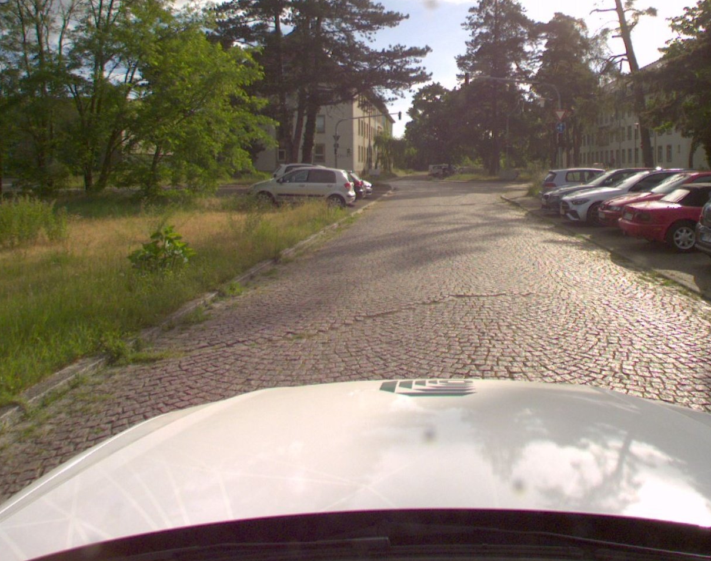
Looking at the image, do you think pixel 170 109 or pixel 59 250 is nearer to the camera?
pixel 59 250

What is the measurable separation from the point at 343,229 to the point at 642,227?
7.53 meters

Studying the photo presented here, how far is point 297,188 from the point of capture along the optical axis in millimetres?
19804

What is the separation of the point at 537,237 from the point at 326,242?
4.68 metres

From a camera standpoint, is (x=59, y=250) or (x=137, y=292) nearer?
(x=137, y=292)

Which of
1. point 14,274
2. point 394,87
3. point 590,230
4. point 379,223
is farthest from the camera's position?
point 394,87

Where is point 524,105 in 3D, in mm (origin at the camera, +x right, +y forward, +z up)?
(15036, 47128, 15006)

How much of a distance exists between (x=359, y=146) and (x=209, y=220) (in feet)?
192

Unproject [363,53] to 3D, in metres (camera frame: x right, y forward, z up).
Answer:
(0.56, 36.55, 14.97)

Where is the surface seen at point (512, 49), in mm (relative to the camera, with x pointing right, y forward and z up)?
(16053, 53490, 22848)

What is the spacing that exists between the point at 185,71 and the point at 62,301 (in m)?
13.1

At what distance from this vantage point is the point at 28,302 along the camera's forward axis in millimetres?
6249

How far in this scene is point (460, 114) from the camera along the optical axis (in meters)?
60.6

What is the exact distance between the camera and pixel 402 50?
38.3m

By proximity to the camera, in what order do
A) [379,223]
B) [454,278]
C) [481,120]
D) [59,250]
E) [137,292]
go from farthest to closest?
1. [481,120]
2. [379,223]
3. [59,250]
4. [454,278]
5. [137,292]

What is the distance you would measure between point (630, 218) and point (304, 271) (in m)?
6.29

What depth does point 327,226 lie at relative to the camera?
49.0 ft

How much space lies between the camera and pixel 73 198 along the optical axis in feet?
59.0

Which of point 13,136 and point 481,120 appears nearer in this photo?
point 13,136

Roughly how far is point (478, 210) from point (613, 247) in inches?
366

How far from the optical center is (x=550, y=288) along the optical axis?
7.37 metres

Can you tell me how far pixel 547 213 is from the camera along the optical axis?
18933mm

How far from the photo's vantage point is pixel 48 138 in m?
20.4
